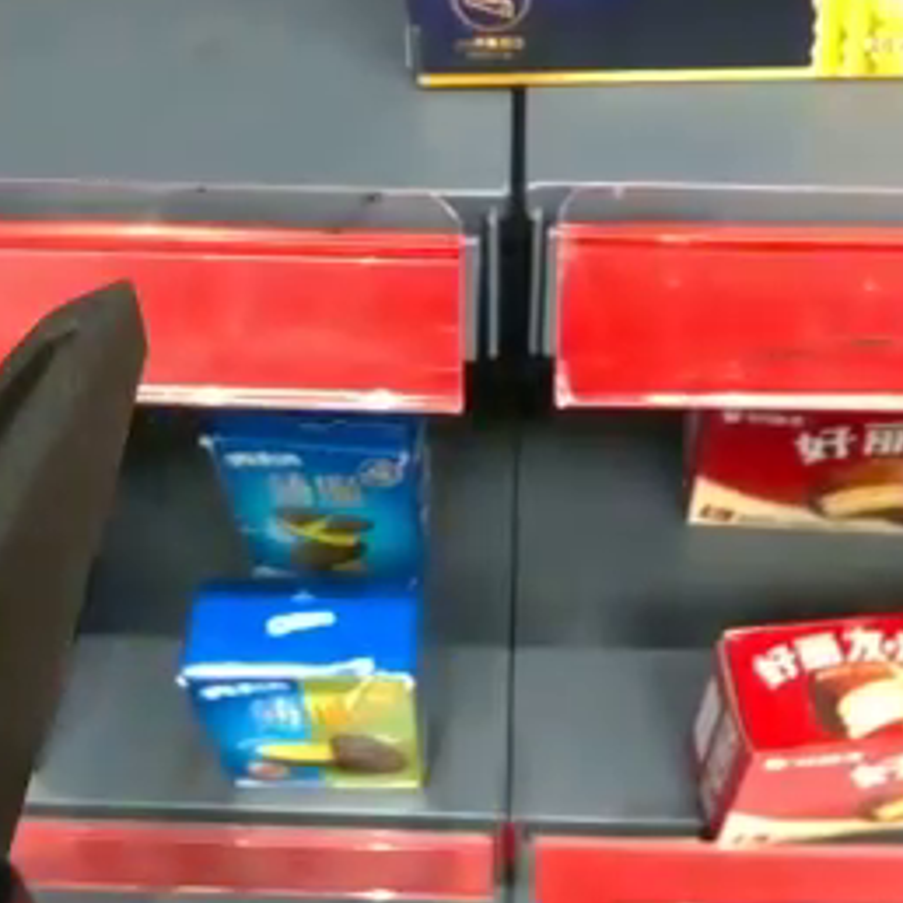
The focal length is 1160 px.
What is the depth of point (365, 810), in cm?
58.2
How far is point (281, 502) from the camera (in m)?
0.595
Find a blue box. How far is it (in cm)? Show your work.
Pixel: (299, 659)
Edge pixels: (183, 684), (414, 684)
Apparent size = 414 - 183 = 231 px
True size ≈ 10.1 cm
Depth = focal length × true size / apparent size = 1160 × 10.1 / 231 = 50.7 cm
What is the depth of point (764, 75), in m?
0.269
